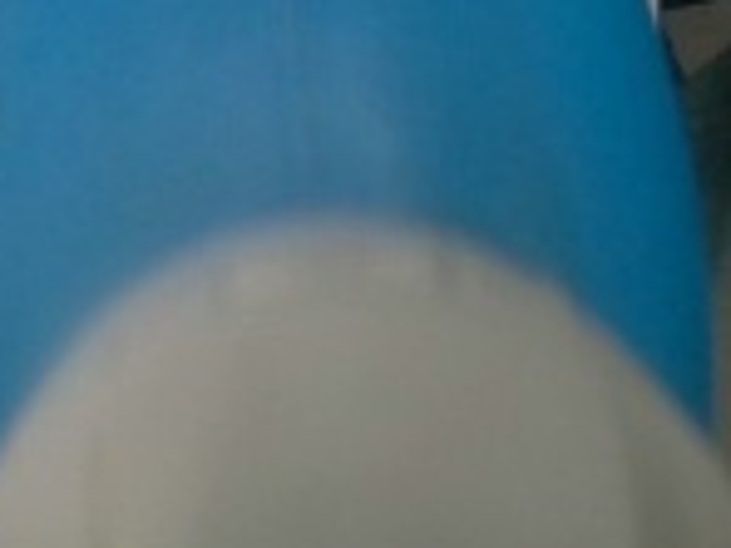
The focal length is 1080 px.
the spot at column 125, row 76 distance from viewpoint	5 centimetres.
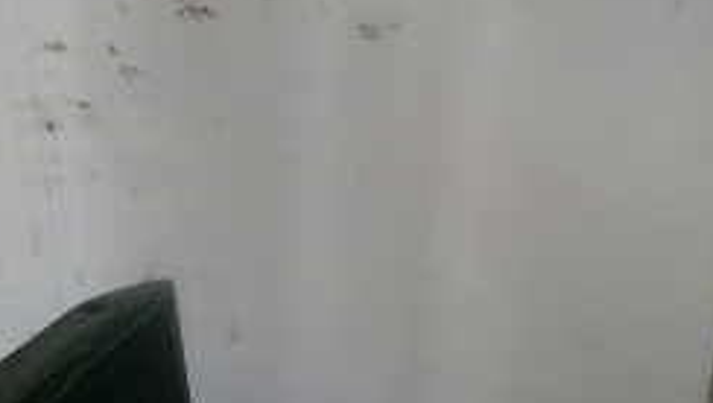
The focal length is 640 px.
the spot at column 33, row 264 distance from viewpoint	29 centimetres.
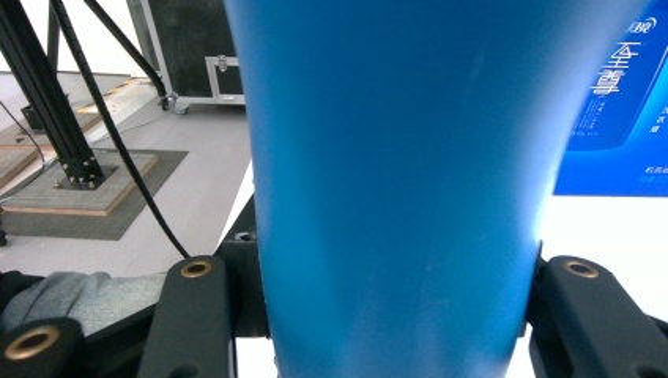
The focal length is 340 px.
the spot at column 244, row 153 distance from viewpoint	165 centimetres.
